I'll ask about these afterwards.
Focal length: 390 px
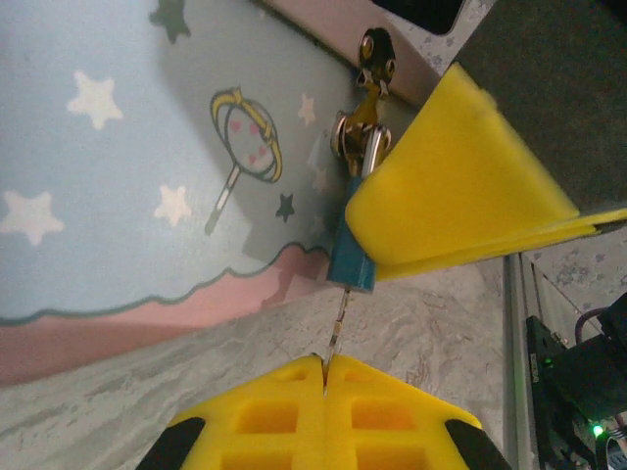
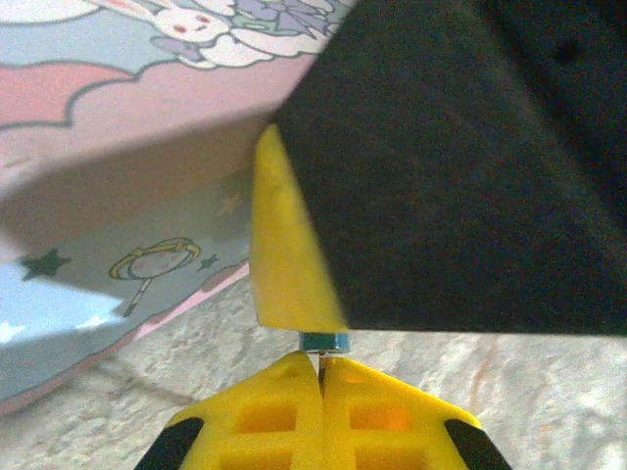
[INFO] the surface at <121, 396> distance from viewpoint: 10 cm.
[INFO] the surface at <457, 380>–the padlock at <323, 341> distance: 9 cm.
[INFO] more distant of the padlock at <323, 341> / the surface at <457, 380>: The surface at <457, 380>.
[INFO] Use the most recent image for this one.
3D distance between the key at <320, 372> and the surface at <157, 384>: 5 cm.
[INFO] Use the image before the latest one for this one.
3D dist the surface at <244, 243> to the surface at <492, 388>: 31 cm.
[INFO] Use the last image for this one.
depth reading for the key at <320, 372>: 8 cm.
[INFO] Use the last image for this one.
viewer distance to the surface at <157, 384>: 10 cm.
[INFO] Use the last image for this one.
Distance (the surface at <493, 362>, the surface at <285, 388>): 11 cm.
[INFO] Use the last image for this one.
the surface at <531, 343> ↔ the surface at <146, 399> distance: 15 cm.
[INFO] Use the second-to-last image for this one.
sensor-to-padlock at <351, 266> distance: 8 cm.
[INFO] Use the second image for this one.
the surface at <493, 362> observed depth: 15 cm.
